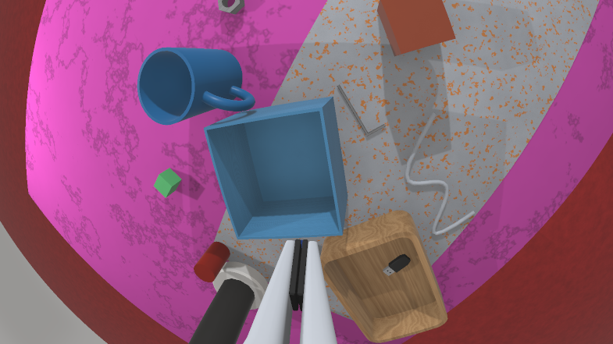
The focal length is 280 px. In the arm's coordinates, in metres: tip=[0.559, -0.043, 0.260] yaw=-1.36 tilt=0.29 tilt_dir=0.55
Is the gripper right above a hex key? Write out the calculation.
Hex key: at (357, 116)
Spot straight below the gripper: (342, 128)
Offset right in the image ≈ 0.016 m
Offset up in the image ≈ 0.014 m
Image right, in the arm's axes = (cos(yaw), sin(yaw)) = (cos(-1.36), sin(-1.36)) = (0.209, -0.978)
Image up, in the arm's axes = (-sin(yaw), cos(yaw)) = (0.978, 0.209)
Move = offset right × image right + offset up × image up = 0.016 × (0.209, -0.978) + 0.014 × (0.978, 0.209) = (0.017, -0.013) m
New position = tip + move = (0.559, -0.043) + (0.017, -0.013) = (0.576, -0.056) m
Distance to move = √(0.017² + (-0.013)²) = 0.021 m
Lined up (within 0.02 m)? 0.021 ≥ 0.02, so no
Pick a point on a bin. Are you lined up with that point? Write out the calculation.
Bin: at (281, 170)
Spot straight below the gripper: (342, 128)
Offset right in the image ≈ -0.068 m
Offset up in the image ≈ -0.052 m
Image right, in the arm's axes = (cos(yaw), sin(yaw)) = (cos(-1.36), sin(-1.36)) = (0.209, -0.978)
Image up, in the arm's axes = (-sin(yaw), cos(yaw)) = (0.978, 0.209)
Move = offset right × image right + offset up × image up = -0.068 × (0.209, -0.978) + (-0.052) × (0.978, 0.209) = (-0.065, 0.056) m
New position = tip + move = (0.559, -0.043) + (-0.065, 0.056) = (0.494, 0.013) m
Distance to move = √((-0.065)² + 0.056²) = 0.086 m
Lined up (within 0.02 m)? 0.086 ≥ 0.02, so no
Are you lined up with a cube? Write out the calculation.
Cube: at (415, 19)
Spot straight below the gripper: (342, 128)
Offset right in the image ≈ 0.062 m
Offset up in the image ≈ 0.110 m
Image right, in the arm's axes = (cos(yaw), sin(yaw)) = (cos(-1.36), sin(-1.36)) = (0.209, -0.978)
Image up, in the arm's axes = (-sin(yaw), cos(yaw)) = (0.978, 0.209)
Move = offset right × image right + offset up × image up = 0.062 × (0.209, -0.978) + 0.110 × (0.978, 0.209) = (0.121, -0.038) m
New position = tip + move = (0.559, -0.043) + (0.121, -0.038) = (0.680, -0.081) m
Distance to move = √(0.121² + (-0.038)²) = 0.127 m
Lined up (within 0.02 m)? 0.127 ≥ 0.02, so no
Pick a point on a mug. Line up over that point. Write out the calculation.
Mug: at (175, 84)
Spot straight below the gripper: (342, 128)
Offset right in the image ≈ -0.177 m
Offset up in the image ≈ 0.054 m
Image right, in the arm's axes = (cos(yaw), sin(yaw)) = (cos(-1.36), sin(-1.36)) = (0.209, -0.978)
Image up, in the arm's axes = (-sin(yaw), cos(yaw)) = (0.978, 0.209)
Move = offset right × image right + offset up × image up = -0.177 × (0.209, -0.978) + 0.054 × (0.978, 0.209) = (0.016, 0.184) m
New position = tip + move = (0.559, -0.043) + (0.016, 0.184) = (0.575, 0.141) m
Distance to move = √(0.016² + 0.184²) = 0.185 m
Lined up before the move (within 0.02 m)? 0.185 ≥ 0.02, so no
